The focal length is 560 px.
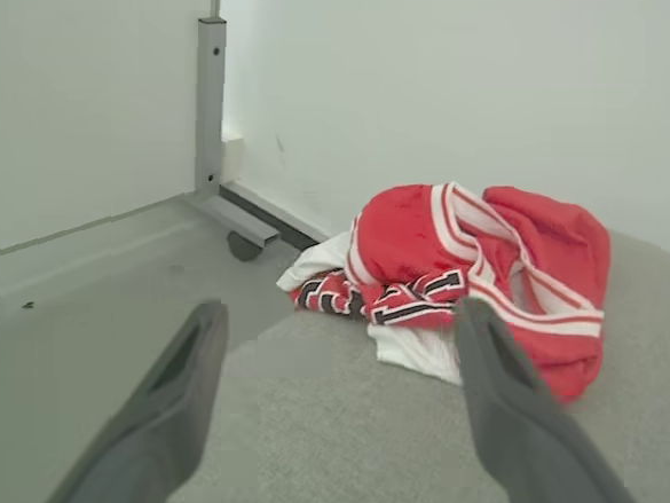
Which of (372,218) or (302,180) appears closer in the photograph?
(372,218)

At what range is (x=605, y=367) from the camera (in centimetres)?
33.8

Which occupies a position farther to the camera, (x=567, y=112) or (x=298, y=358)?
(x=567, y=112)

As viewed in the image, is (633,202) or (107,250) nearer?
(633,202)

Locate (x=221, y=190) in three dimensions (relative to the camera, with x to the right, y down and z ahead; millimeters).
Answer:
(-217, -115, 1072)

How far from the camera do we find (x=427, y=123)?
0.806 meters

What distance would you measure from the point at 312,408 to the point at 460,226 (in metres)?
0.190

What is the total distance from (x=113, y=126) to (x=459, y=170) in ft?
1.669

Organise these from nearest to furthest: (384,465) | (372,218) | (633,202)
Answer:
(384,465) < (372,218) < (633,202)

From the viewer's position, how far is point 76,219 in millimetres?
839

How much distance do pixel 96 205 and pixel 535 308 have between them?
72.0cm

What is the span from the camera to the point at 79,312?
0.846 m

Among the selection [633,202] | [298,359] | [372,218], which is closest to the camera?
[298,359]

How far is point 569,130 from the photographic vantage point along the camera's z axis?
2.287 ft

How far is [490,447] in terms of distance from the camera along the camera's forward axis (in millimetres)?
83

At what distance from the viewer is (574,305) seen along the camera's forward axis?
0.328 meters

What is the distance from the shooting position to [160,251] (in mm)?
1041

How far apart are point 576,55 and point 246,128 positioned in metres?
0.562

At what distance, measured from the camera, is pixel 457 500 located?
0.832ft

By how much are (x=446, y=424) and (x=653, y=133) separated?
1.712 feet

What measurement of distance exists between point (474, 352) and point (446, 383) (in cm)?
23.3

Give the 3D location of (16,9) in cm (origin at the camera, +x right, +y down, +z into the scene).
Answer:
(-38.0, -28.9, 67.2)

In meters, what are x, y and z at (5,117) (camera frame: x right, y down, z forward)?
(-0.419, -0.170, 0.707)
